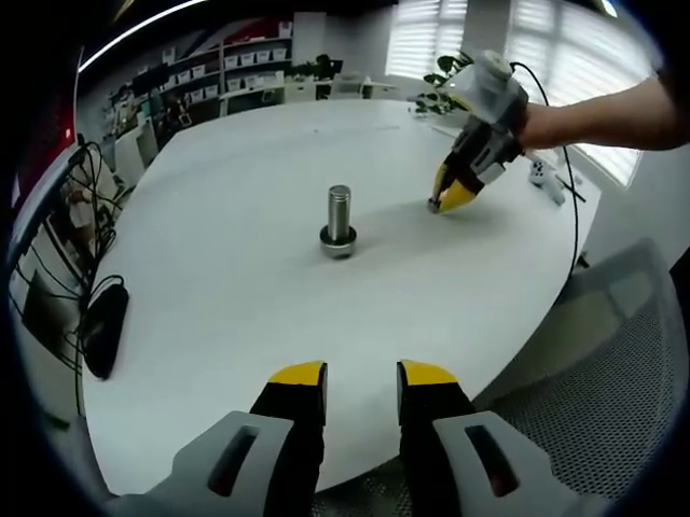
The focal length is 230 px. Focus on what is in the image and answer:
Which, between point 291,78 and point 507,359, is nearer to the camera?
point 507,359

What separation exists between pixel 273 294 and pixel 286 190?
175 millimetres

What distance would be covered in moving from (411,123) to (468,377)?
771 mm

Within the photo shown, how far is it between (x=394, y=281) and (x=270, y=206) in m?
0.186

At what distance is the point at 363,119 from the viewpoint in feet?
2.091

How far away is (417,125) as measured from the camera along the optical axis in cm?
65.5

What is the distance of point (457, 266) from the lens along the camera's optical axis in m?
0.228

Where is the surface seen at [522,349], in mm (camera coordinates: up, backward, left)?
(-82, -162, -155)

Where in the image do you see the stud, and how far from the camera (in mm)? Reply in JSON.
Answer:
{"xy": [339, 221], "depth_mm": 198}

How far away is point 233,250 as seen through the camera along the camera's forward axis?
22.0 centimetres

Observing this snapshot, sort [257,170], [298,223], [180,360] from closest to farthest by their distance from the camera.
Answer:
1. [180,360]
2. [298,223]
3. [257,170]

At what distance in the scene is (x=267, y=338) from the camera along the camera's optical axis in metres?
0.162

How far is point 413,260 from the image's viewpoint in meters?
0.229

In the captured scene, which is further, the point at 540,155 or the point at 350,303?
the point at 540,155

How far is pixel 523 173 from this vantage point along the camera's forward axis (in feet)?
1.628

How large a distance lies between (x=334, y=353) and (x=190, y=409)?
0.424 feet

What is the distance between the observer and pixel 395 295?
0.650 feet

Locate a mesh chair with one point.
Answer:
[604,377]

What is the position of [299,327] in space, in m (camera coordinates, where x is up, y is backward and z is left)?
(-0.052, -0.171, 0.047)
